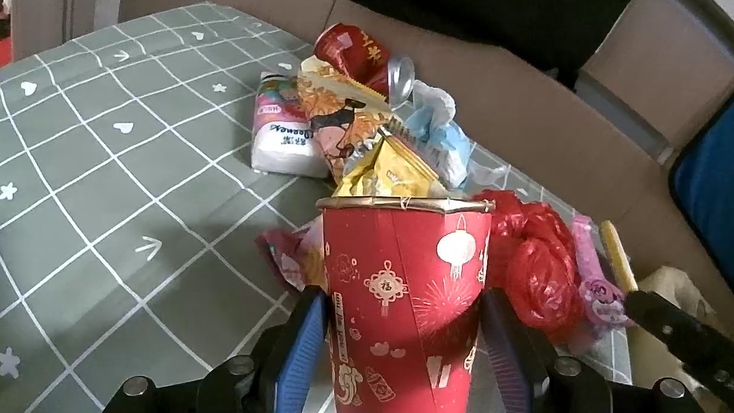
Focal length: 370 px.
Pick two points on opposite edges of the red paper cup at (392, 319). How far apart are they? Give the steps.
True span ≈ 4.4 cm
Endpoints: (333, 318), (477, 322)
Span in pixels = √((477 − 333)² + (322 − 318)²) = 144 px
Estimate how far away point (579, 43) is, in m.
0.319
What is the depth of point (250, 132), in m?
0.253
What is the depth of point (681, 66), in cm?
29.3
